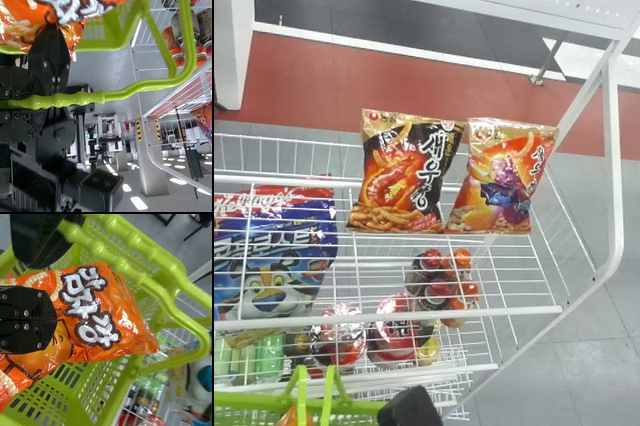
> Find the difference in distance from the camera, the spot at 209,389 versus the spot at 19,223.
a) 402 mm
b) 160 mm
c) 101 mm
d) 254 mm
d) 254 mm
> The spot at 179,366 further away than the spot at 200,284?
a) No
b) Yes
a) No
> Quick one: the spot at 169,401 or the spot at 134,405, which is farther out from the camera?
a) the spot at 169,401
b) the spot at 134,405
b) the spot at 134,405
> Please tell me the depth of the spot at 188,388 as seen from the camera.
a) 241 mm
b) 392 mm
b) 392 mm
> Checking: how far is the spot at 169,401 from the spot at 188,388?
a) 48 mm
b) 33 mm
c) 71 mm
d) 104 mm
c) 71 mm
